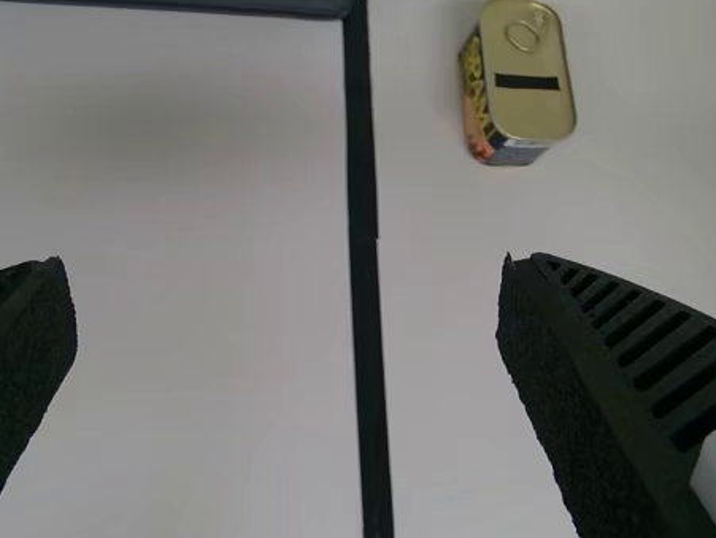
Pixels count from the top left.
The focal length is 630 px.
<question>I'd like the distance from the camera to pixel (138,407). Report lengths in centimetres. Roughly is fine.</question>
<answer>35 centimetres</answer>
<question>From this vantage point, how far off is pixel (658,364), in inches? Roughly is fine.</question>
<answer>3 inches</answer>
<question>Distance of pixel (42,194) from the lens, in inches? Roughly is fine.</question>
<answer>14 inches</answer>
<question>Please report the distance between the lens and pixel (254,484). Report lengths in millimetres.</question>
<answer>347 millimetres</answer>
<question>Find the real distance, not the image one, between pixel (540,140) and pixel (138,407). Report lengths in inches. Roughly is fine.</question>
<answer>11 inches</answer>
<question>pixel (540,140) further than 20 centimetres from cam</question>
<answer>Yes</answer>
